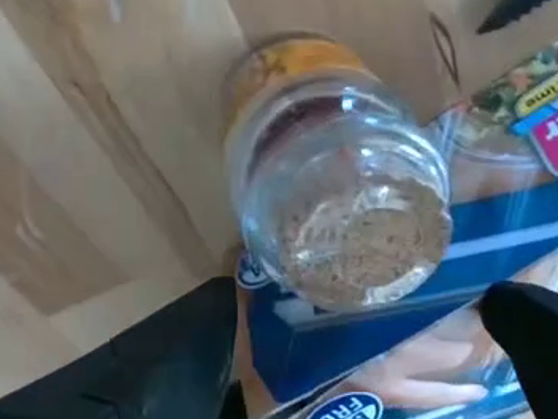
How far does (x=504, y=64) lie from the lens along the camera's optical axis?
0.447 feet

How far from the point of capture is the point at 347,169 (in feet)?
0.267

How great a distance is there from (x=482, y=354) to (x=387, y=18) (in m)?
0.083

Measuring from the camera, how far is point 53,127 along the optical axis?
0.413ft

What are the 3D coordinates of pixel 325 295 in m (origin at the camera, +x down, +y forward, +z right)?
(0.015, 0.091, 0.008)

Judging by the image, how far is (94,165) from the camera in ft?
0.436

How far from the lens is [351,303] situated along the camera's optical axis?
0.304 ft

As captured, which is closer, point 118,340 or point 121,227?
point 118,340

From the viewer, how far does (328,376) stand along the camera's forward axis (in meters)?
0.107

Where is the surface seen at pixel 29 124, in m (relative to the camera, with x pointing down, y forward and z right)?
(-0.020, 0.124, -0.058)

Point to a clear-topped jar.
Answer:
(343, 224)

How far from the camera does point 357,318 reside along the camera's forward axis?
112 mm

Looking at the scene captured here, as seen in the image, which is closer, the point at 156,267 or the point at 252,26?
the point at 252,26

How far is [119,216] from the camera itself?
14.2 cm

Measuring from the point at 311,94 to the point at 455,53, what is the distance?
0.198ft

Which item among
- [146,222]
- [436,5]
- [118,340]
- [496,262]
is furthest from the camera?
[146,222]
